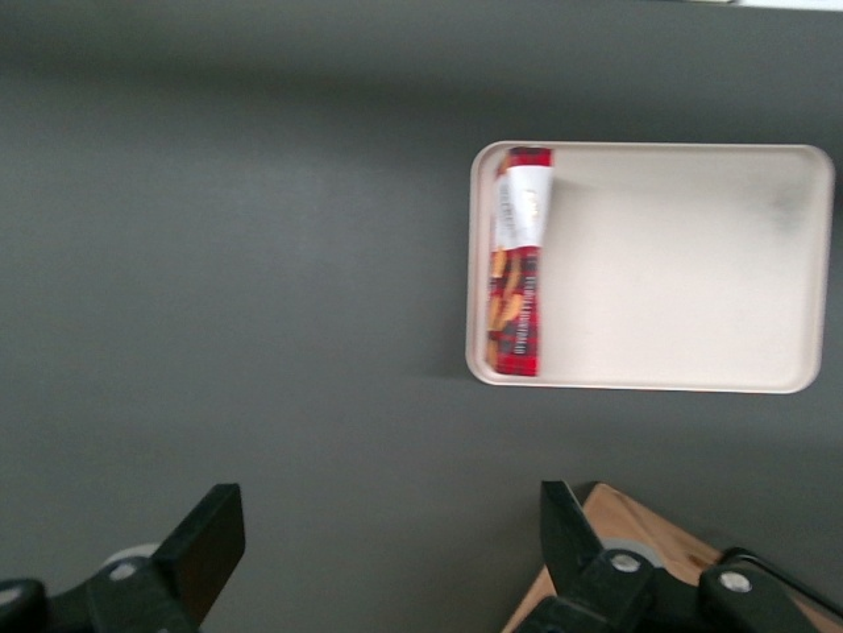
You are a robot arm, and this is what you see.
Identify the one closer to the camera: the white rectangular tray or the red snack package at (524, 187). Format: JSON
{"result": "red snack package"}
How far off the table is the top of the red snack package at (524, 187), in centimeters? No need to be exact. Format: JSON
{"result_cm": 11}
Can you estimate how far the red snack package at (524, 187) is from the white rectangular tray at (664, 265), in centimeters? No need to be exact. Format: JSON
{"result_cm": 21}
